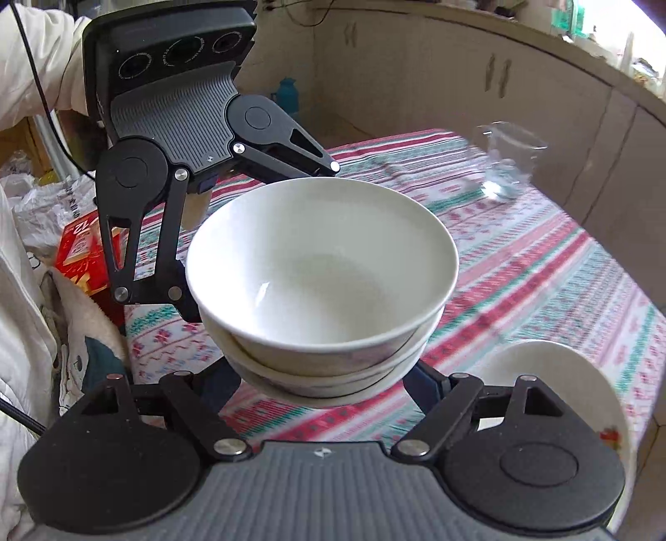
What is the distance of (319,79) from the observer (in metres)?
1.59

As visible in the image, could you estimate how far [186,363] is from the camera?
0.23 meters

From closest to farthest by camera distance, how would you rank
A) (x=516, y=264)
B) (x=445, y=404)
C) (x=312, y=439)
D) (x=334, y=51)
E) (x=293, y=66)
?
(x=445, y=404), (x=312, y=439), (x=516, y=264), (x=334, y=51), (x=293, y=66)

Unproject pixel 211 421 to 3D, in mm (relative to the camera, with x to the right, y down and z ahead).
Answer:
(-26, 32, 65)

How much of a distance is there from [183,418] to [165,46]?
15.3 centimetres

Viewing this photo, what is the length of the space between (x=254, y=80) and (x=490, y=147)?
5.265 feet

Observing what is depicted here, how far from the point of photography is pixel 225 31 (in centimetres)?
11.1

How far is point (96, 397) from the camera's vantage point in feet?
0.22

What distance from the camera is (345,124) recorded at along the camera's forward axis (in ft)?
5.16

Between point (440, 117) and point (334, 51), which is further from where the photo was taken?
point (334, 51)

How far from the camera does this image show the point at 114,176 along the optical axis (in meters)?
0.12

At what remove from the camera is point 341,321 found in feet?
0.45

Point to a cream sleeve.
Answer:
[37, 54]

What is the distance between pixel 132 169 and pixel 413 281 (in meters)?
0.15

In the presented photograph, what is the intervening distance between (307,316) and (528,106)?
100.0 cm

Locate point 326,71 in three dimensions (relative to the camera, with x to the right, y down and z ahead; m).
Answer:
(0.023, -1.250, 1.485)

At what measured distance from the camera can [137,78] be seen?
108 mm

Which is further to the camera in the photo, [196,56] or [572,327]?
[572,327]
